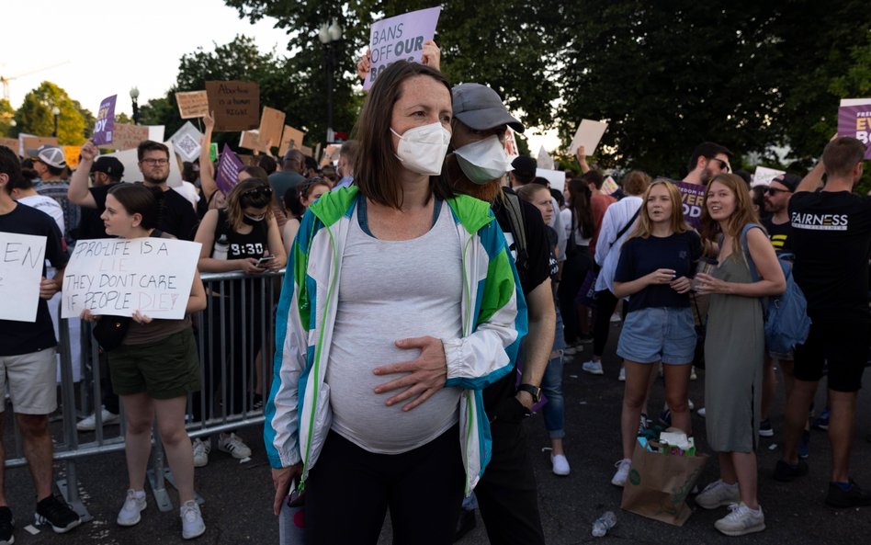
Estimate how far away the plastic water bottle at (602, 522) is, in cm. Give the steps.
Edge pixels: (592, 536), (615, 514)
True size ≈ 18.5 cm
Size in the image = √((615 - 592)² + (536 - 514)²) = 32 px
Focal length ≈ 640 px
Distance = focal length × true size / size in the image = 640 × 18.5 / 32 = 370.0 cm
